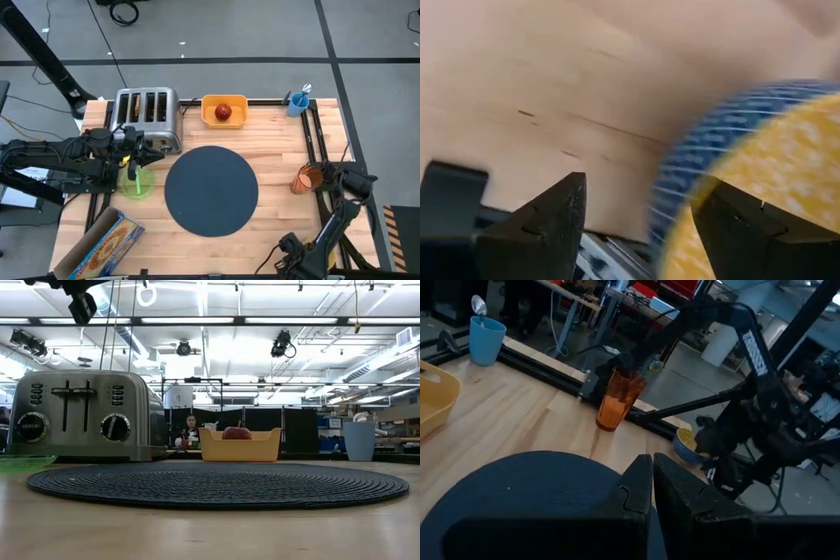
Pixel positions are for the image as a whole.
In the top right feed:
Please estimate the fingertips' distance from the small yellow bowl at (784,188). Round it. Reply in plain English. From the fingertips, the distance to the small yellow bowl at (784,188) comes to 8 cm.
